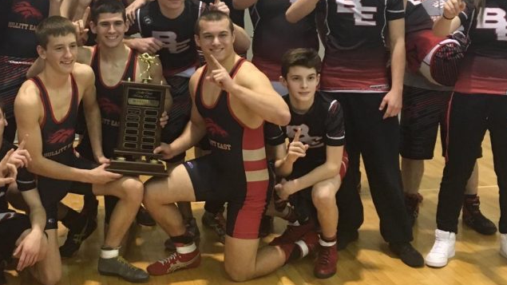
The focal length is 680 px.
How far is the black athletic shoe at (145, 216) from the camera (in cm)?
432.0
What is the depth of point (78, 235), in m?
3.93
